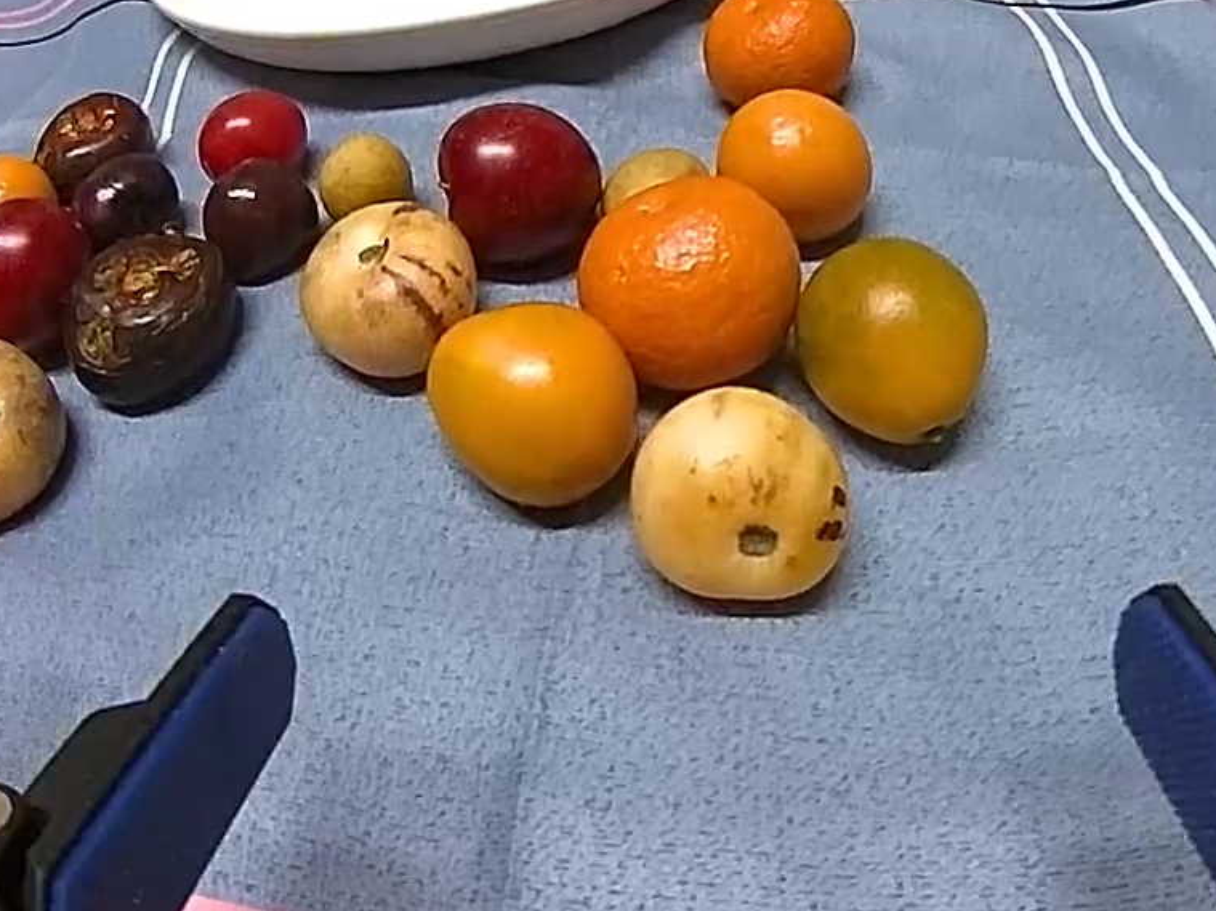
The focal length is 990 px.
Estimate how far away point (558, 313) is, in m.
0.181
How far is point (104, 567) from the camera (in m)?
0.168
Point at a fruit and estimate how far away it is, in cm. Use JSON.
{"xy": [740, 495], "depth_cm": 15.5}
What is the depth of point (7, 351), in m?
0.181
